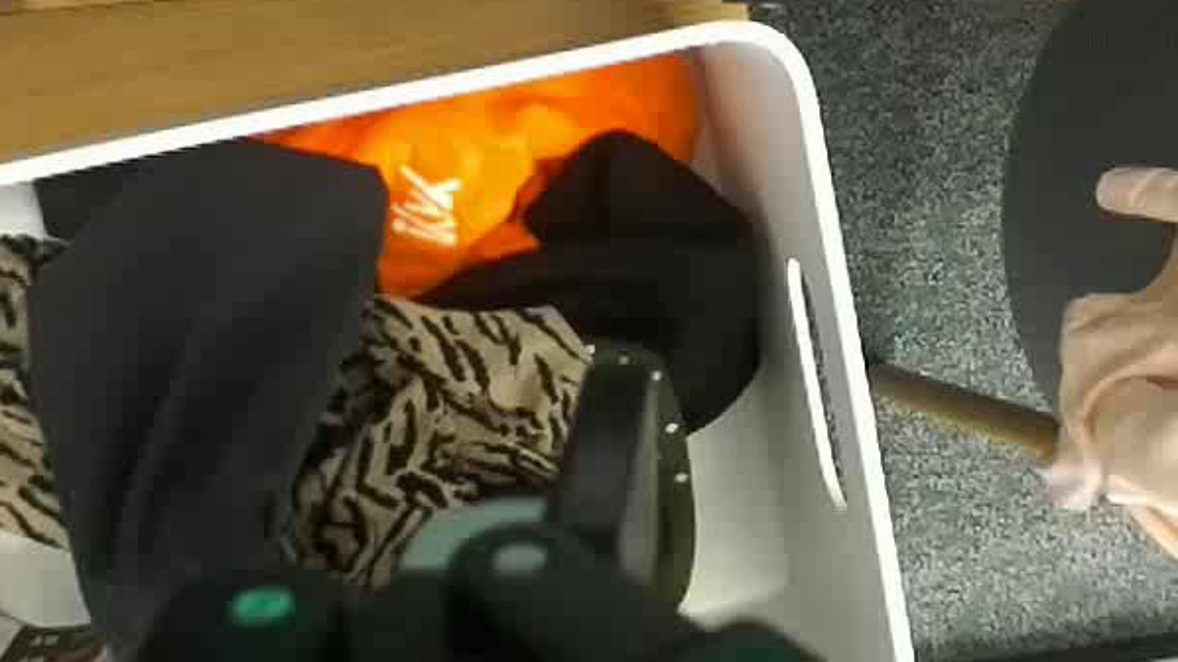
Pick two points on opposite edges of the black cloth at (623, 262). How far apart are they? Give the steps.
Physical size ≈ 7.5 cm
Edge pixels: (589, 337), (672, 159)
Size in the image = √((672 - 589)² + (337 - 159)²) = 196 px
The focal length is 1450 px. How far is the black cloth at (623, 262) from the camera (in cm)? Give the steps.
Depth = focal length · physical size / size in the image = 1450 · 7.5 / 196 = 55.5 cm
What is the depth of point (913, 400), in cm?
128.5
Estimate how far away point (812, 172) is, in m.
0.469
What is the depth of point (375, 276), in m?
0.514
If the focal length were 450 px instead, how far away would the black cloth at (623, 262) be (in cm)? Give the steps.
Depth = focal length · physical size / size in the image = 450 · 7.5 / 196 = 17.2 cm
